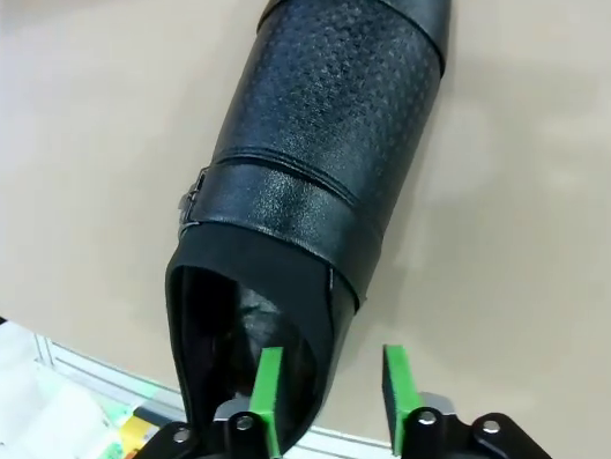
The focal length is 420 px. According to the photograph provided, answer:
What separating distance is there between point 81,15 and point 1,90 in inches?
4.62

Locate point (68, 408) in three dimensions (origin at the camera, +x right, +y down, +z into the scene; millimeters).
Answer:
(-359, 260, 519)

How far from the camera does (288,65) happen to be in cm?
14.3

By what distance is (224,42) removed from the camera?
0.208 meters

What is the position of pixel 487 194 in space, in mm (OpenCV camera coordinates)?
(87, -17, 187)

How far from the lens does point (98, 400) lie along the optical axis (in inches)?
21.57

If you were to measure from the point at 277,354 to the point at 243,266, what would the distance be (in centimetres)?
3.2

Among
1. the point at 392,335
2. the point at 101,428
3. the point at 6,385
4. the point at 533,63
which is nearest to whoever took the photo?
the point at 533,63

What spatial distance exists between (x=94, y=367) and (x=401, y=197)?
538mm

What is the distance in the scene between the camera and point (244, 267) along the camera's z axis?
12.5 cm

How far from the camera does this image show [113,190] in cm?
25.9

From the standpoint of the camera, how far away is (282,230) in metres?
0.129

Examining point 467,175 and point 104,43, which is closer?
point 467,175

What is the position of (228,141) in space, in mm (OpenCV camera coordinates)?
(-28, -31, 146)

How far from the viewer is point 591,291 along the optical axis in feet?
0.590

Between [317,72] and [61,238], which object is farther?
[61,238]

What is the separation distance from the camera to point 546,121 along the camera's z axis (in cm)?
16.8

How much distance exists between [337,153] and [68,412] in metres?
0.602

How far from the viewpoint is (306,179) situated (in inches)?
5.24

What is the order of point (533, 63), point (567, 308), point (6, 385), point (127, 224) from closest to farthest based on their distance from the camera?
point (533, 63)
point (567, 308)
point (127, 224)
point (6, 385)

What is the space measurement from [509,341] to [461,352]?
0.091 feet

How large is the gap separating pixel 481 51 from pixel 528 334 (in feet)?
0.480

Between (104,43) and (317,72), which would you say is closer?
(317,72)
